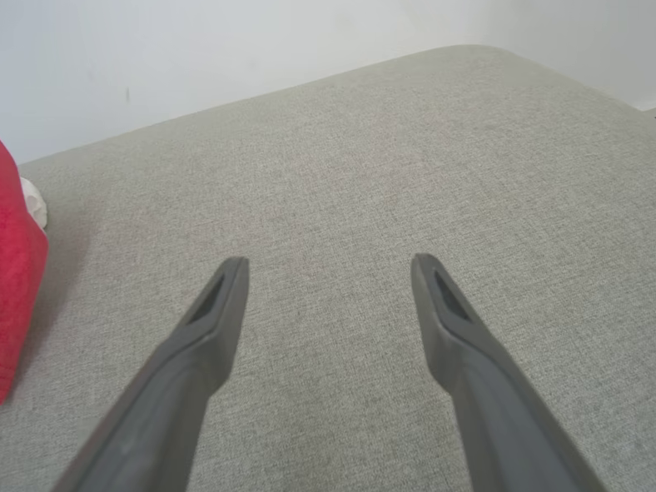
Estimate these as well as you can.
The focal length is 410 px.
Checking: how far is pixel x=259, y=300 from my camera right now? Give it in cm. 21.6 cm
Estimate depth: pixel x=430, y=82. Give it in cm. 39.3 cm
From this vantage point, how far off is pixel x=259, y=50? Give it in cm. 59.1 cm
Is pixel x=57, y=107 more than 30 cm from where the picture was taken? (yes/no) yes
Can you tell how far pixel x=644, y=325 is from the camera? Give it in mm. 172 mm
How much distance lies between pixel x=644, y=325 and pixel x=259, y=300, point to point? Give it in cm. 18.3 cm
